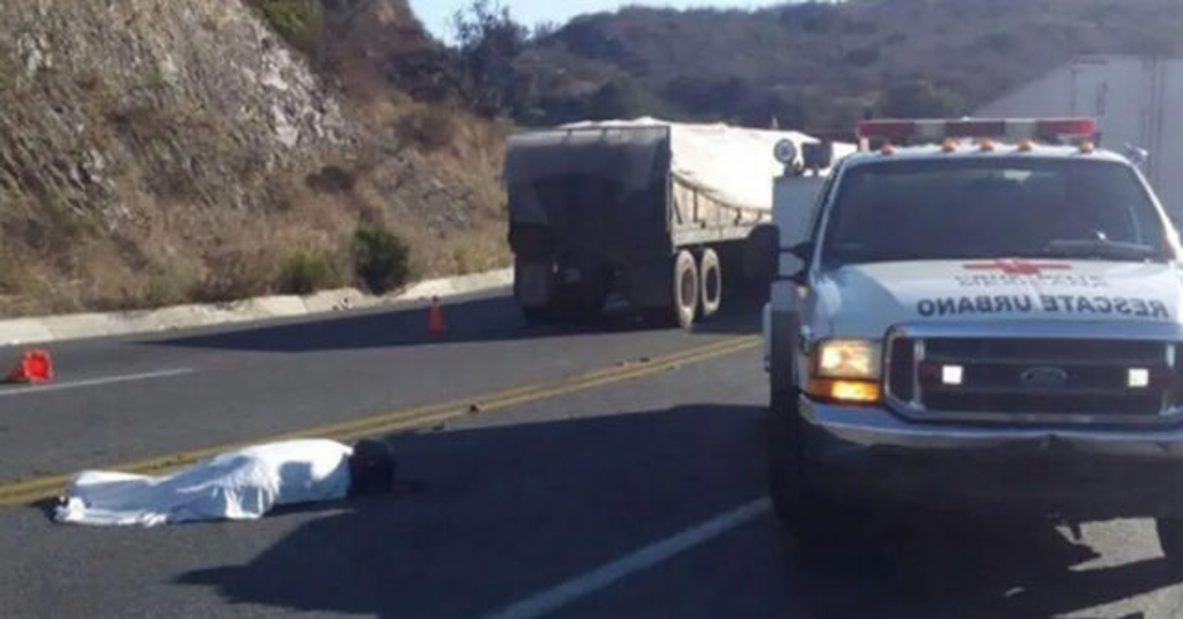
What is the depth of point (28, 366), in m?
17.859
